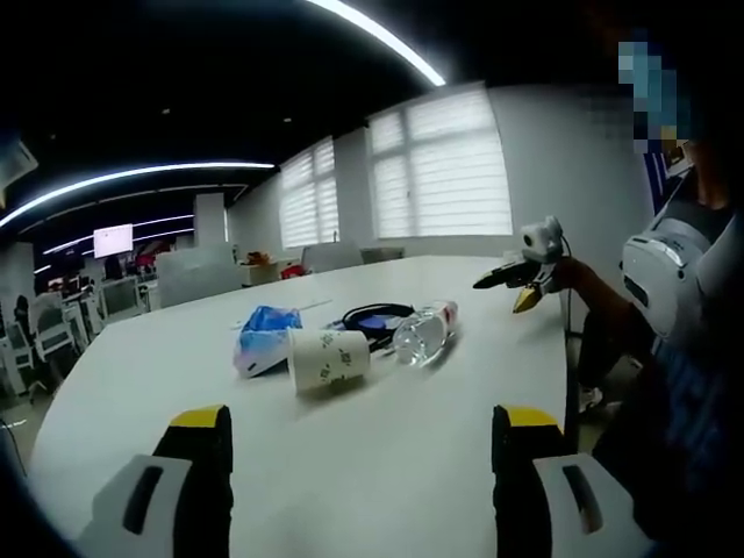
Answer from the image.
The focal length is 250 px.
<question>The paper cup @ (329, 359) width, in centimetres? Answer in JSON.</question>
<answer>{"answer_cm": 5.9}</answer>
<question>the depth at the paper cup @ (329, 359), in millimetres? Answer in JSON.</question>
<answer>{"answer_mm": 240}</answer>
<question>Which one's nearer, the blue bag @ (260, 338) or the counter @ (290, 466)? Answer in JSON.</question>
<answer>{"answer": "counter"}</answer>
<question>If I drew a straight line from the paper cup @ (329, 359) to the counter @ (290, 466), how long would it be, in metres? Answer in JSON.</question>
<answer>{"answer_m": 0.115}</answer>
